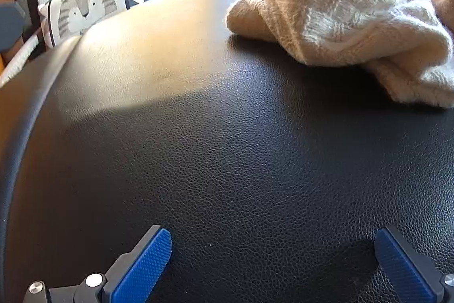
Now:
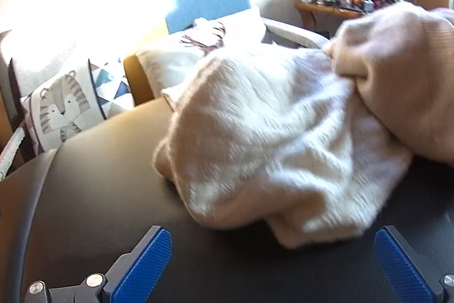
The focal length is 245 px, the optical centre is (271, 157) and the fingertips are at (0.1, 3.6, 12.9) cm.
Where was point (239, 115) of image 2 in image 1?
out of view
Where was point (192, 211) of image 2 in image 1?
[303, 41]
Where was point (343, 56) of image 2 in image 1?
out of view
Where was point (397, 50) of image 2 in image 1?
out of view
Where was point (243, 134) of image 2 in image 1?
out of view
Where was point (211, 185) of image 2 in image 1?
[328, 18]
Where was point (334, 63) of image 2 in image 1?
out of view
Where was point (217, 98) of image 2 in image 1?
out of view
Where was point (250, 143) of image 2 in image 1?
out of view
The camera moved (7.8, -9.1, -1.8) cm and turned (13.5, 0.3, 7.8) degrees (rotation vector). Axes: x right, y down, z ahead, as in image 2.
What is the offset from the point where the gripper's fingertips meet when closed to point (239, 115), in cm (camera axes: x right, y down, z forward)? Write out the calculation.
Match in image 1: out of view, so can't triangulate
Depth by eye ~ 18.3 cm
Right of the camera = (x - centre x) * depth / focal length = (239 - 271) * 18.3 / 245 = -2.4 cm
Down from the camera = (y - centre y) * depth / focal length = (115 - 157) * 18.3 / 245 = -3.1 cm
Offset = (right, down, depth) - fingertips = (-2.4, -3.1, 18.3) - (0.1, 3.6, 12.9) = (-2.5, -6.7, 5.4) cm
Is that point where the fingertips would close? no
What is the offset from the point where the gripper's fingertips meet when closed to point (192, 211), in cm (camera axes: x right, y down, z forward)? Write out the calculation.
Match in image 1: (303, 41)
Lens distortion: too large to triangulate
Depth by eye ~ 19.3 cm
Right of the camera ~ -6.5 cm
Down from the camera ~ 4.6 cm
Offset = (right, down, depth) - fingertips = (-6.5, 4.6, 19.3) - (0.1, 3.6, 12.9) = (-6.6, 1.0, 6.4) cm
Is that point where the fingertips would close? no
